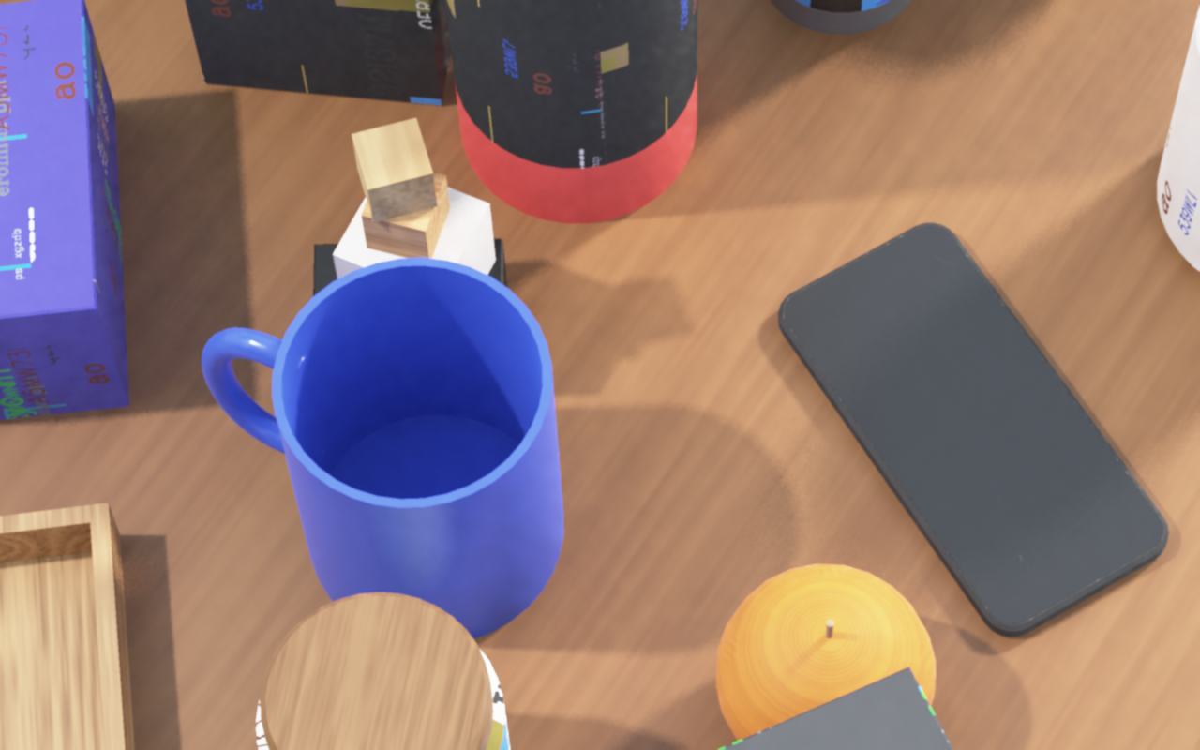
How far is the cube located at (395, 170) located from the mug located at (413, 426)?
12.3cm

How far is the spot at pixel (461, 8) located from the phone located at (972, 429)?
23.1cm

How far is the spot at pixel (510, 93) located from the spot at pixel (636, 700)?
21.3cm

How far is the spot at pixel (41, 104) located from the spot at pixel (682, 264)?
23.6cm

